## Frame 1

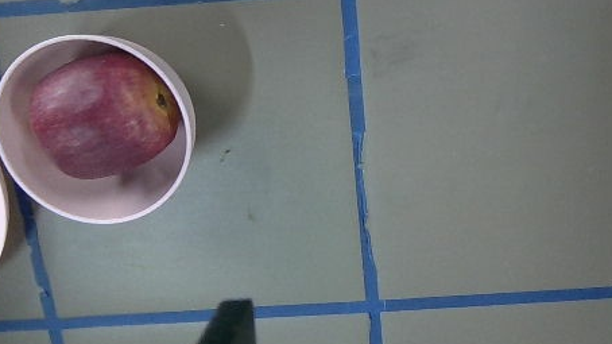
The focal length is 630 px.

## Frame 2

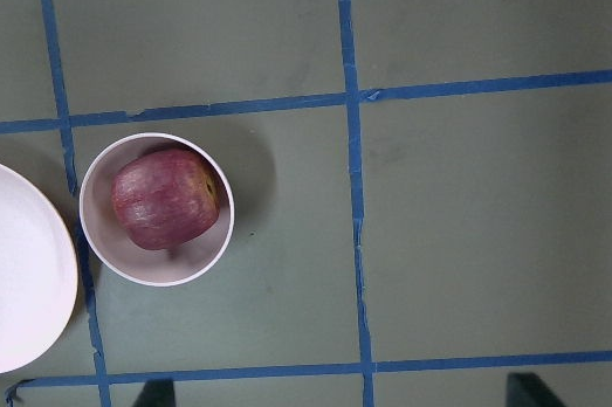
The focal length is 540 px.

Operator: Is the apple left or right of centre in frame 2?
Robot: left
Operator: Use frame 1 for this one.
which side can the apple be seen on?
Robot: left
